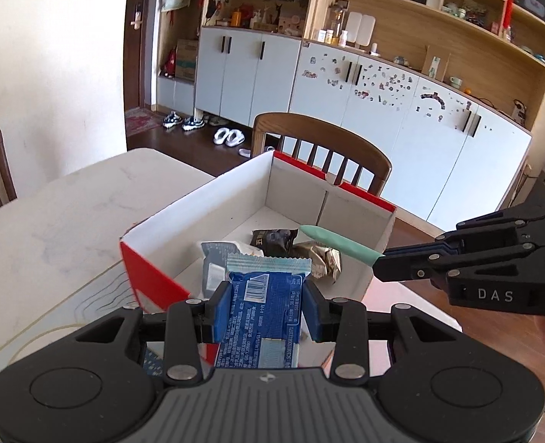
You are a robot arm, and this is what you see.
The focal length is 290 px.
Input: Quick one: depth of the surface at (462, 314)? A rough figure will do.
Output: 134 centimeters.
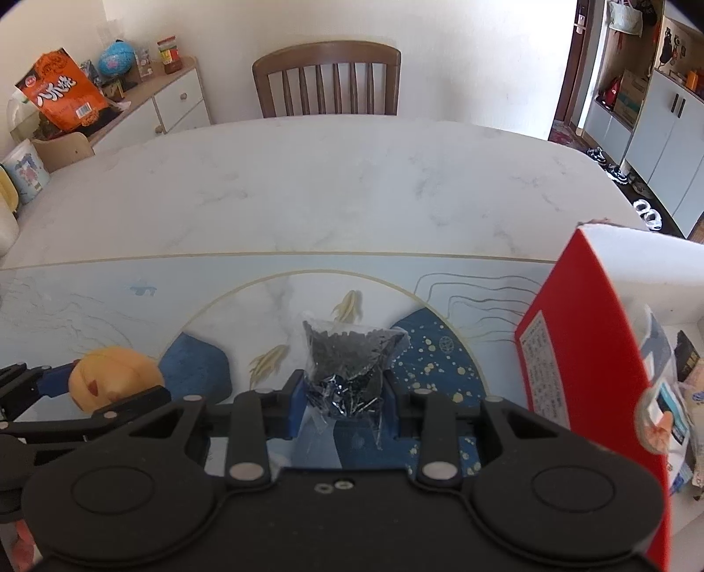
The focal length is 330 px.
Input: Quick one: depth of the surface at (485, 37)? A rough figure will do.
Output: 72 centimeters.
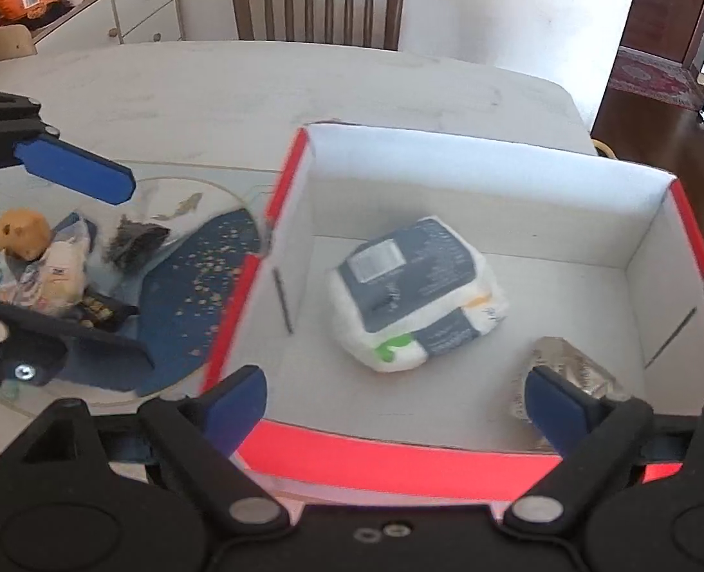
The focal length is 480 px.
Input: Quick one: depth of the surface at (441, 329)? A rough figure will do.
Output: 31 centimeters.
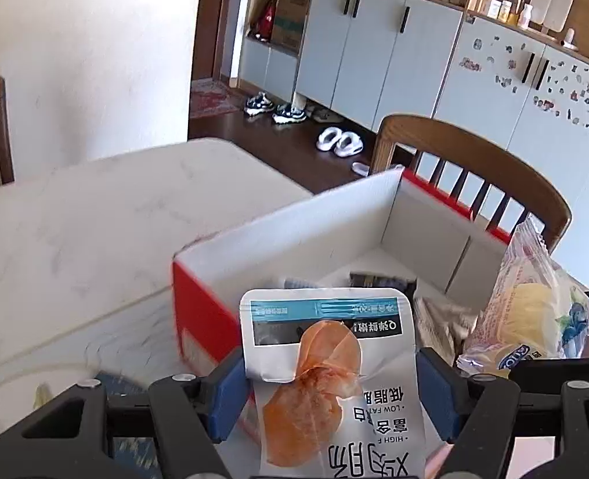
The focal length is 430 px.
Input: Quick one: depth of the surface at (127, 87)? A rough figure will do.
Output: 120 centimeters.
